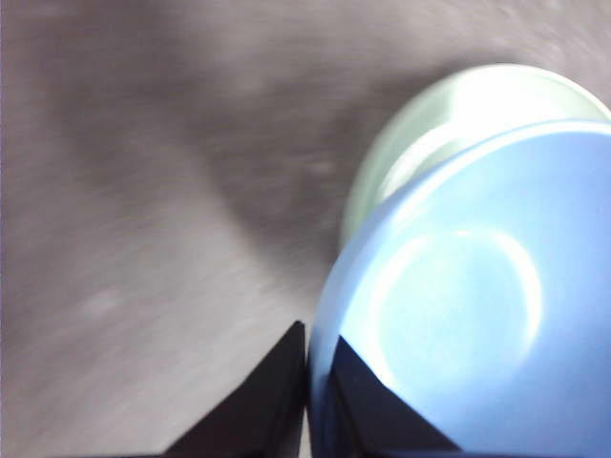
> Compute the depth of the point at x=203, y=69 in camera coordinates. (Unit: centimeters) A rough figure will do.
22 centimeters
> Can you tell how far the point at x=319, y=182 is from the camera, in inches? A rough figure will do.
9 inches
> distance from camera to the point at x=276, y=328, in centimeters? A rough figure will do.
23 centimeters
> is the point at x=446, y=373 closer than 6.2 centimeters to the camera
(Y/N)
N
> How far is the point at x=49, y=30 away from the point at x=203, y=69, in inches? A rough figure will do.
3 inches
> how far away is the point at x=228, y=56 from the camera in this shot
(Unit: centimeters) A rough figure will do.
22 centimeters
